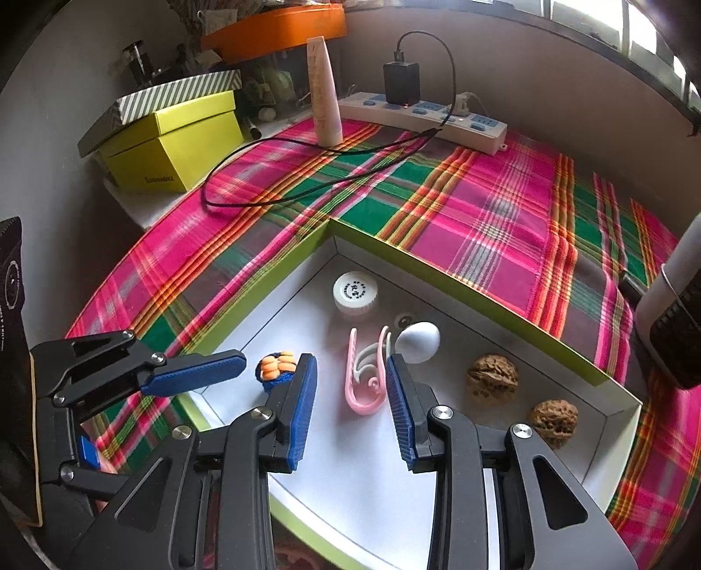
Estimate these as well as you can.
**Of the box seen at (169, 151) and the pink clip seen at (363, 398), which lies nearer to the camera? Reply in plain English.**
Of the box seen at (169, 151) and the pink clip seen at (363, 398), the lower depth value goes to the pink clip.

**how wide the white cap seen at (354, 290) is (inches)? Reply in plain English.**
In reality, the white cap seen at (354, 290) is 1.0 in wide.

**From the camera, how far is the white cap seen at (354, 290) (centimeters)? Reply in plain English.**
In camera coordinates, the white cap seen at (354, 290) has a depth of 15.9 cm.

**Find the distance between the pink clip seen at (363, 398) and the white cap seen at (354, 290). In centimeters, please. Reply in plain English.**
Straight-line distance, the pink clip seen at (363, 398) to the white cap seen at (354, 290): 6.2 cm.

